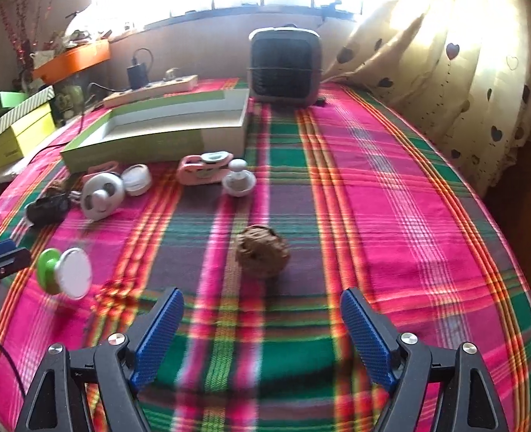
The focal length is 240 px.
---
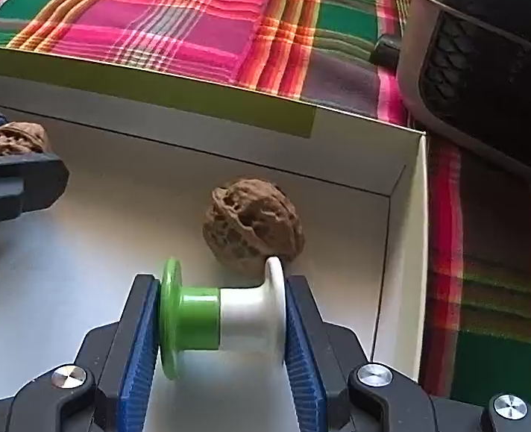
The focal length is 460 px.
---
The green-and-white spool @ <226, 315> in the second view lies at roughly 10.8 centimeters from the camera.
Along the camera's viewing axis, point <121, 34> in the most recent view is 21.8 centimeters out.
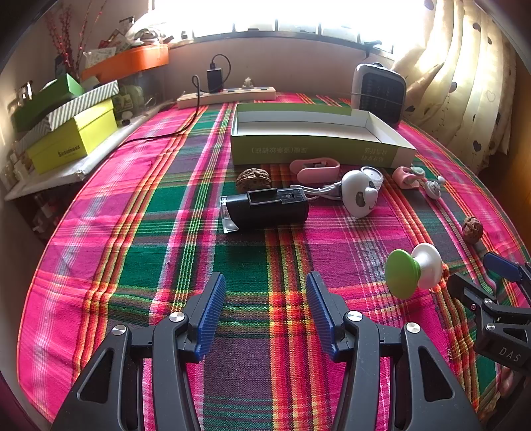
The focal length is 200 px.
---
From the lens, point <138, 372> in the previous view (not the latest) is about 8.3 centimeters away.
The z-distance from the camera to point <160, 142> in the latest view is 28.0 centimeters.
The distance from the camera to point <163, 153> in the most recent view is 25.0 centimeters.
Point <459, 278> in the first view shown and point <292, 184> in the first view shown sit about 16.2 centimeters from each other.
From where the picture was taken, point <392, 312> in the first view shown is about 11.5 centimeters away.
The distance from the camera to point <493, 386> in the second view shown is 13.5 centimeters.
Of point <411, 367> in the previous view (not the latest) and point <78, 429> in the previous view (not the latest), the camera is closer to point <78, 429> in the previous view (not the latest).
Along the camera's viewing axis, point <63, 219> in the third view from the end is 17.4 centimeters out.
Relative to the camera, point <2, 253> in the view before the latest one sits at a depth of 14.2 centimeters.
